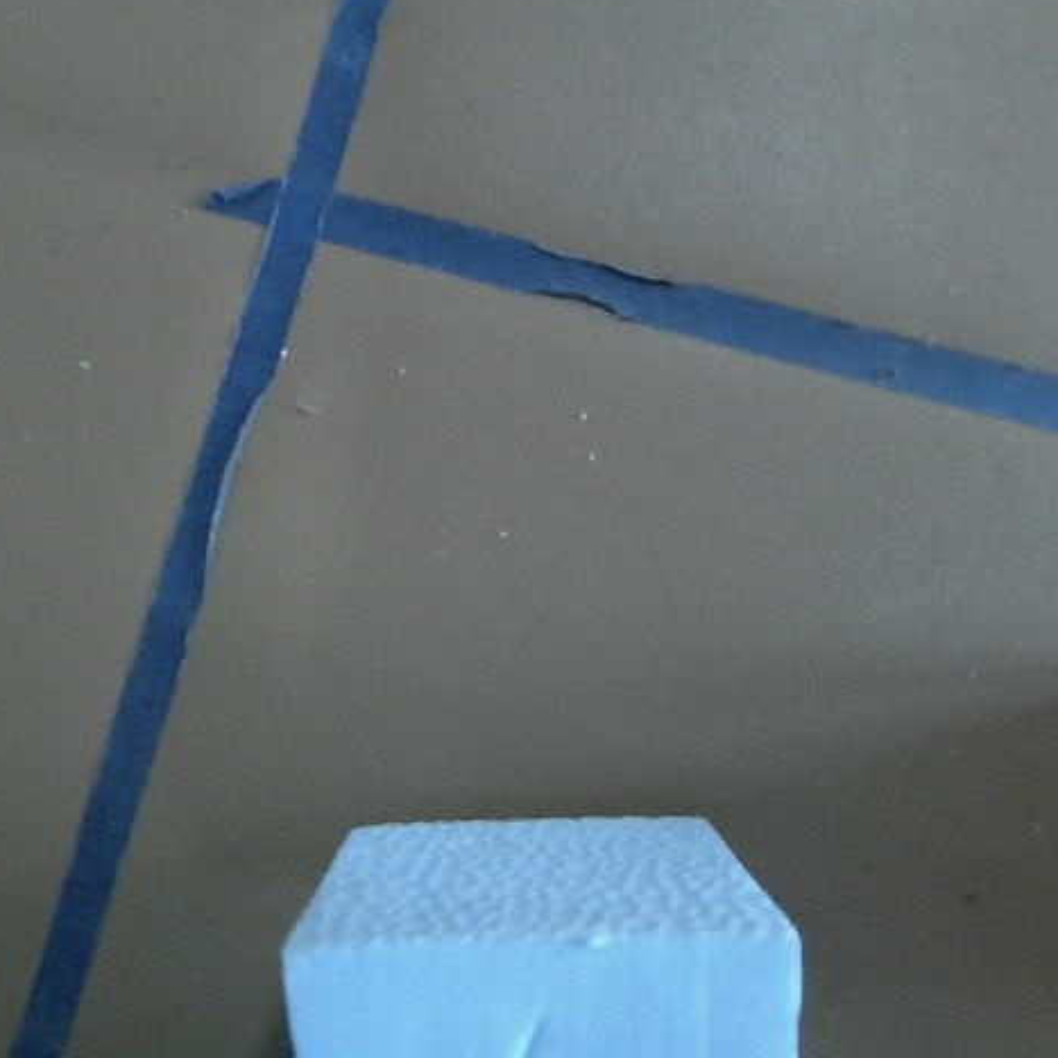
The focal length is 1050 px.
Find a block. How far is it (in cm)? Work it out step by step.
Location: (594, 934)
Edge pixels: (291, 937), (796, 937)
Span in the image = 796 - 291 = 505 px
Real span ≈ 6.3 cm
Distance = focal length × real span / span in the image = 1050 × 6.3 / 505 = 13.1 cm
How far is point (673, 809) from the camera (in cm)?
18.6
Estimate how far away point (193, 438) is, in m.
0.20
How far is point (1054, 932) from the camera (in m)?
0.18
